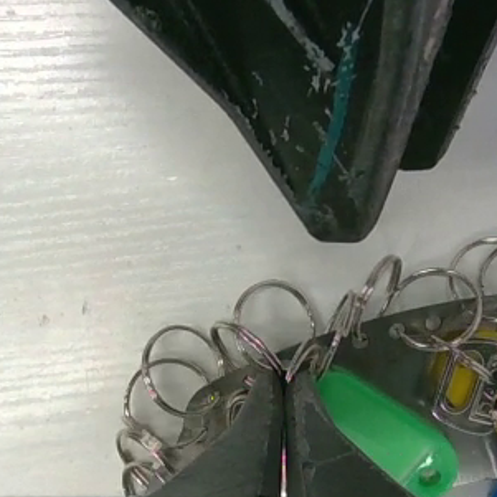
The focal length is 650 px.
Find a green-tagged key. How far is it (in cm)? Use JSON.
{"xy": [398, 441], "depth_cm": 16.4}
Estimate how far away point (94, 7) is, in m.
0.146
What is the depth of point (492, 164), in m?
0.164
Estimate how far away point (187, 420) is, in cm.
16.3
